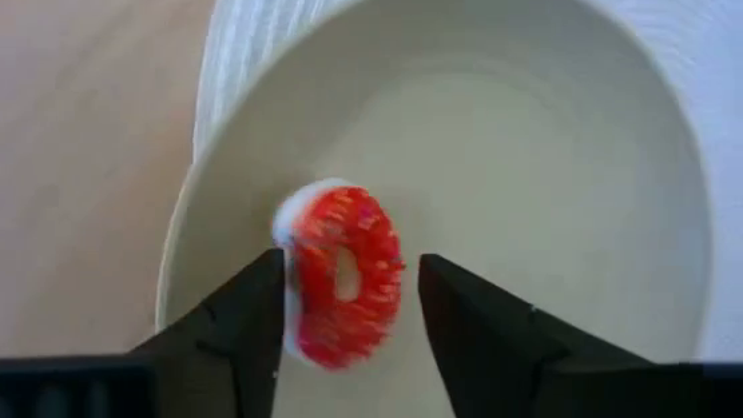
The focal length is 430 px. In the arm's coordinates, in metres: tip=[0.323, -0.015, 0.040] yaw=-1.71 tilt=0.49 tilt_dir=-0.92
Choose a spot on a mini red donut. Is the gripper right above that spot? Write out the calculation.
Mini red donut: pixel (332, 218)
Spot straight below the gripper: (358, 271)
Offset right in the picture ~ -0.007 m
Offset up in the picture ~ 0.014 m
Picture right, in the arm's axes = (cos(yaw), sin(yaw)) = (cos(-1.71), sin(-1.71)) = (-0.139, -0.990)
Picture up, in the arm's axes = (-sin(yaw), cos(yaw)) = (0.990, -0.139)
Move = offset right * picture right + offset up * picture up = -0.007 * (-0.139, -0.990) + 0.014 * (0.990, -0.139) = (0.015, 0.005) m
New position = tip + move = (0.323, -0.015) + (0.015, 0.005) = (0.338, -0.010) m
Length of the move = sqrt(0.015**2 + 0.005**2) = 0.016 m
Lined up (within 0.02 m)? 0.016 < 0.02, so yes
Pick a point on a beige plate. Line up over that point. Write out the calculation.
Beige plate: pixel (468, 96)
Spot straight below the gripper: (358, 271)
Offset right in the picture ~ 0.051 m
Offset up in the picture ~ 0.053 m
Picture right, in the arm's axes = (cos(yaw), sin(yaw)) = (cos(-1.71), sin(-1.71)) = (-0.139, -0.990)
Picture up, in the arm's axes = (-sin(yaw), cos(yaw)) = (0.990, -0.139)
Move = offset right * picture right + offset up * picture up = 0.051 * (-0.139, -0.990) + 0.053 * (0.990, -0.139) = (0.045, -0.058) m
New position = tip + move = (0.323, -0.015) + (0.045, -0.058) = (0.368, -0.073) m
Length of the move = sqrt(0.045**2 + (-0.058)**2) = 0.073 m
Lined up to begin with (within 0.02 m)? 0.073 >= 0.02, so no
